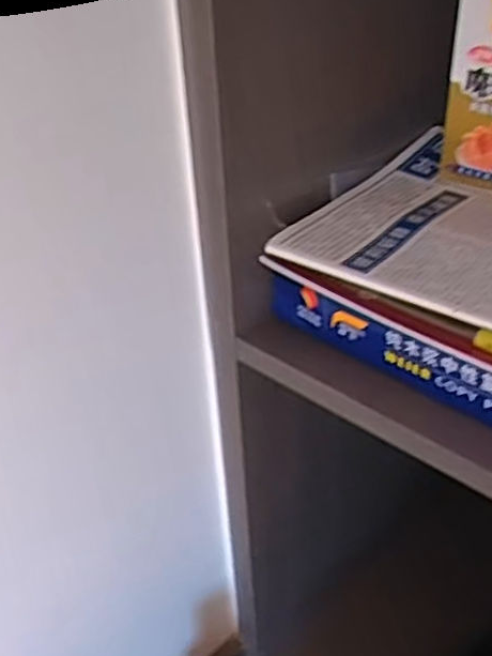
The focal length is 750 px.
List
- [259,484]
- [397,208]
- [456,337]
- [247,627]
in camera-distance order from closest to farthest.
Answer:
[456,337], [397,208], [259,484], [247,627]

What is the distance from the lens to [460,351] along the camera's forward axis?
0.390 m

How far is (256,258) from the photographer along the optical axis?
47.2cm

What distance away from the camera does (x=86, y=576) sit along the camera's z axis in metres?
0.633

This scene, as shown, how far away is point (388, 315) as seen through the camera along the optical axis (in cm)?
41.9

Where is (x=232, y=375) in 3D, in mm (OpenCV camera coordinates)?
(-9, 33, 516)

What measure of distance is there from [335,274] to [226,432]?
176 millimetres

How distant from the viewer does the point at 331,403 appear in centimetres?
44.9

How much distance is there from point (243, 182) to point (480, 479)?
215 millimetres

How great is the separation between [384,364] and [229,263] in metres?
0.114

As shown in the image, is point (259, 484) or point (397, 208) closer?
point (397, 208)

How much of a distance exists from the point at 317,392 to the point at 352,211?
0.399ft

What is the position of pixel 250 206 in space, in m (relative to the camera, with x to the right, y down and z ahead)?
(0.004, -0.071, 0.451)

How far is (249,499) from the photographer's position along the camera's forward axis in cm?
57.6

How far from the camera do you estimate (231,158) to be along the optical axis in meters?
0.439

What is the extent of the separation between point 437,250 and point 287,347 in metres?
0.115

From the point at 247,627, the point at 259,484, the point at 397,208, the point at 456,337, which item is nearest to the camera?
the point at 456,337

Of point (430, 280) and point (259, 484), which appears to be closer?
point (430, 280)

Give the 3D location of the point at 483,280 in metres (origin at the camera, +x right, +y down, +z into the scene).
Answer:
(0.130, -0.026, 0.404)

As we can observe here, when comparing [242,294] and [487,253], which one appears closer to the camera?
[487,253]

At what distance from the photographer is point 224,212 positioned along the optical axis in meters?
0.455

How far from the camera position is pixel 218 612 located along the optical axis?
660 mm

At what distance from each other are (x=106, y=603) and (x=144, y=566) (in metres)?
0.048
